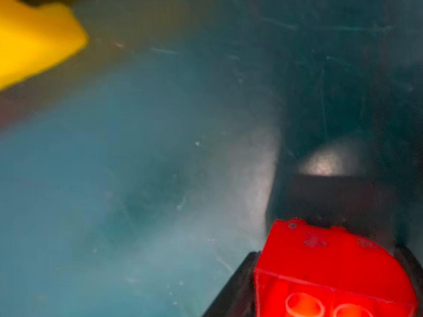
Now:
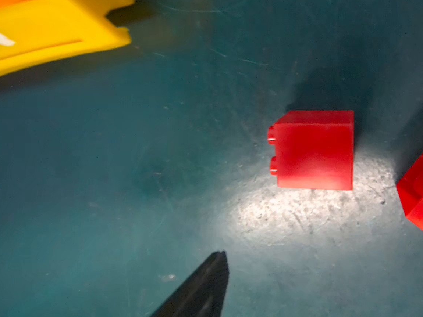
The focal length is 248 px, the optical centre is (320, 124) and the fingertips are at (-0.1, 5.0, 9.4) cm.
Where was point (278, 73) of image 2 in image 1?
[419, 42]
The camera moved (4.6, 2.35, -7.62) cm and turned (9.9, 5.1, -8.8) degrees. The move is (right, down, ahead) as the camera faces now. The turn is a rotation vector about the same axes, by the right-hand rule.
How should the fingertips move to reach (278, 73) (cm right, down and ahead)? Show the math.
Same point in image 1: (419, 42)
Lens distortion: small
Corrected for the turn = (419, 42) rotated by (-9.9, -5.1, 8.8) degrees = (399, 102)
Shift in x = 399 − 278 = 121 px
Pixels from centre = 399 − 320 = 79 px
Depth = (focal length × move right − pixels from centre × move ahead) / shift = (248 × 4.6 − 79 × (-7.62)) / 121 = (1140.8 − (-601.98)) / 121 = 1742.78 / 121 = 14.4 cm
Right of the camera ≈ -2.4 cm
Down from the camera ≈ -2.8 cm
Offset = (right, down, depth) − fingertips = (-2.4, -2.8, 14.4) − (-0.1, 5.0, 9.4) = (-2.3, -7.8, 5.0) cm
Is that point where the fingertips would close? no
